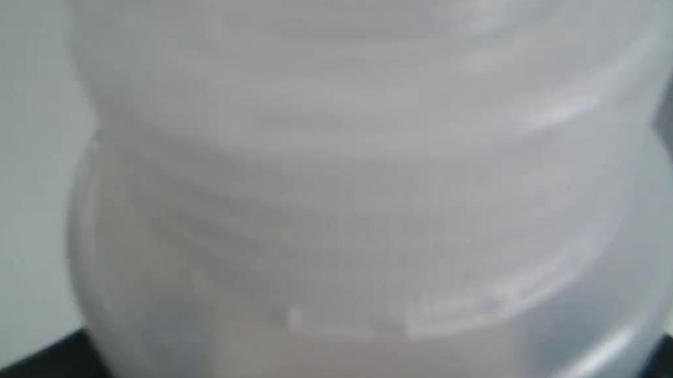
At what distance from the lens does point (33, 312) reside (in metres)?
0.368

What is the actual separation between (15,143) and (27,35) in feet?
0.687

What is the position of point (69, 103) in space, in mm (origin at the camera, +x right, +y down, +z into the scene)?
(-241, -78, 547)

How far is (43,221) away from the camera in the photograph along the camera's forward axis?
16.84 inches

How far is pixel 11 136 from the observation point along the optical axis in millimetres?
509

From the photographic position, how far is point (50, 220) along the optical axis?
429 mm

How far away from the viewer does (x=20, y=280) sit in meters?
0.386

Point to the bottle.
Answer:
(372,185)

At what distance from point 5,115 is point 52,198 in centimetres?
13.7

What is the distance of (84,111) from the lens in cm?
53.7

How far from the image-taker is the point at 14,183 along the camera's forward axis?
0.462m

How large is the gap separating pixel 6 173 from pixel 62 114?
83 millimetres

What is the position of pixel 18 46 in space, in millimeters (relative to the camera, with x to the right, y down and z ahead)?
(-331, -150, 630)

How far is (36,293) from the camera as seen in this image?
1.244ft
